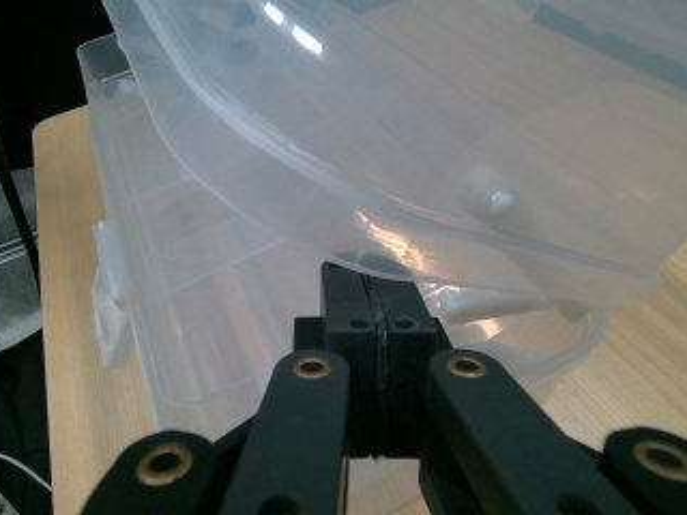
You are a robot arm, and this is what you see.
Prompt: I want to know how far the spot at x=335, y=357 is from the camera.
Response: 7.4 centimetres

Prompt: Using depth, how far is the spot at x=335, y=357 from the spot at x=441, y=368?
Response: 1.6 centimetres

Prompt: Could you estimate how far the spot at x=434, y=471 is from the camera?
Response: 7.2 centimetres

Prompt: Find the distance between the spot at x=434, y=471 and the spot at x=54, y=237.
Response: 43.4 centimetres

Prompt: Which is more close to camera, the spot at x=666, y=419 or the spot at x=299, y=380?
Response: the spot at x=299, y=380

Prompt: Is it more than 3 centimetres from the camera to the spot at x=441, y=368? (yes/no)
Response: yes

